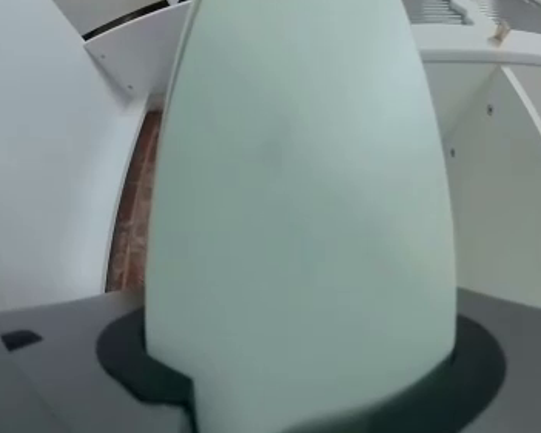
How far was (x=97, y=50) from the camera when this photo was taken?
0.450 metres

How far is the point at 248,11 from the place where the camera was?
0.050 metres

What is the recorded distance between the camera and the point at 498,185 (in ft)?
0.774

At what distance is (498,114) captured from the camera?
0.203 m

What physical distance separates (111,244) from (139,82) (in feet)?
1.567

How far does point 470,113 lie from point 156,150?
78.3cm

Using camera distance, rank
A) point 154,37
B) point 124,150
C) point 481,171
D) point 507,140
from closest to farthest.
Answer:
point 507,140, point 481,171, point 154,37, point 124,150

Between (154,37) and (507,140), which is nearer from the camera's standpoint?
(507,140)

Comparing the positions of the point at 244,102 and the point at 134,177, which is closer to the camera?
the point at 244,102

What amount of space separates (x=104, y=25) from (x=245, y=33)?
1.479 metres

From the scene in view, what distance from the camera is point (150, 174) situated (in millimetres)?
649

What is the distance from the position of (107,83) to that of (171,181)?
30.01 inches

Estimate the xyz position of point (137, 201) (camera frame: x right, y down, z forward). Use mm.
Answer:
(-382, -32, 638)

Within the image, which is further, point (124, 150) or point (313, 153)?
point (124, 150)

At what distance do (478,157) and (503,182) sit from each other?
63 millimetres

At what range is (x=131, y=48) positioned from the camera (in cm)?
45.7

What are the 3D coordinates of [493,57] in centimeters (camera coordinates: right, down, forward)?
(27.5, -17.9, 16.6)

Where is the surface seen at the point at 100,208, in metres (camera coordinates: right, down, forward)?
(-0.441, -0.002, 0.553)

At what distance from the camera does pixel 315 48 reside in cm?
4.8

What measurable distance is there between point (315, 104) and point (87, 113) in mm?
724

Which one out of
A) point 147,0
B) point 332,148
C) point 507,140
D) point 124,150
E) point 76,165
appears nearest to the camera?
point 332,148

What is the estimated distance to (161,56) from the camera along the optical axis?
0.488 metres

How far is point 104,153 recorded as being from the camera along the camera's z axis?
1.920 feet
